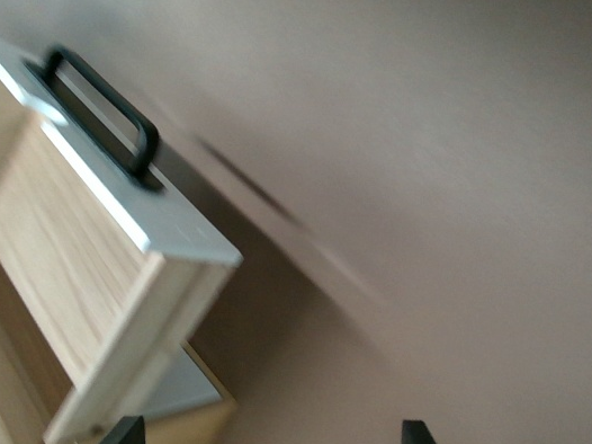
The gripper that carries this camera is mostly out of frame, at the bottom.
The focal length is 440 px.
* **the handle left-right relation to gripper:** Left
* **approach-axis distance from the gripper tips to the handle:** 20.7 cm
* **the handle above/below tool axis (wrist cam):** 20.9 cm up
